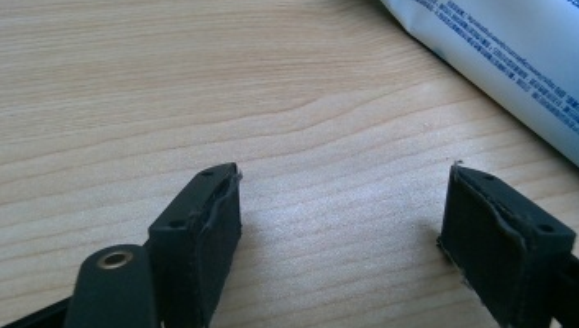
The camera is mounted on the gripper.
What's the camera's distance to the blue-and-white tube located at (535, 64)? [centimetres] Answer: 10.7 cm
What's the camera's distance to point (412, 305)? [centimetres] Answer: 9.5 cm
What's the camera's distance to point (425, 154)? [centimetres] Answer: 11.9 cm
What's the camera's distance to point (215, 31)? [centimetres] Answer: 15.5 cm
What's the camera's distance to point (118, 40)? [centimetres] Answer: 15.4 cm
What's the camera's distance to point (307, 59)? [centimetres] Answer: 14.5 cm
